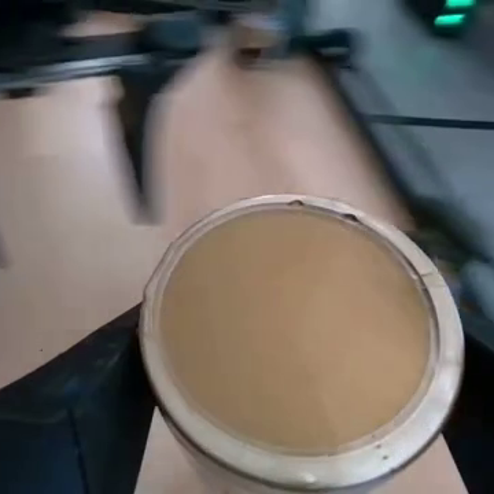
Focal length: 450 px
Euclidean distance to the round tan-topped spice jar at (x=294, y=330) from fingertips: 2.8 cm
